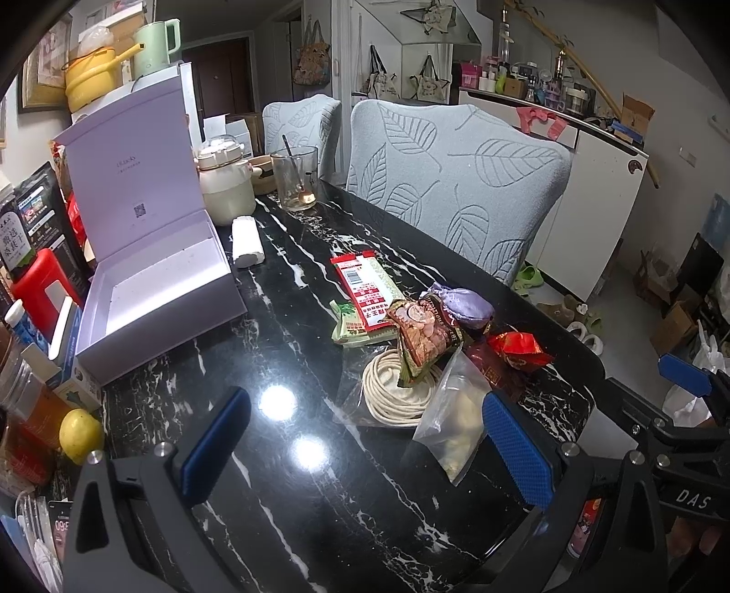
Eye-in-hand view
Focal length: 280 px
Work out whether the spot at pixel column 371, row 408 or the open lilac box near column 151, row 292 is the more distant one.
It's the open lilac box near column 151, row 292.
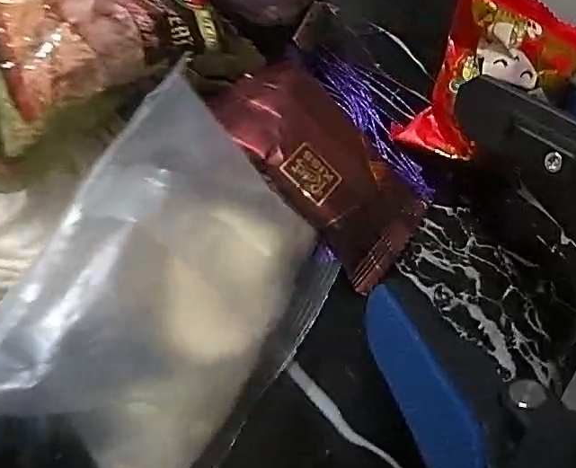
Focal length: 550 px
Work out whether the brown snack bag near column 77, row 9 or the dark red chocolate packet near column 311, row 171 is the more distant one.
It's the dark red chocolate packet.
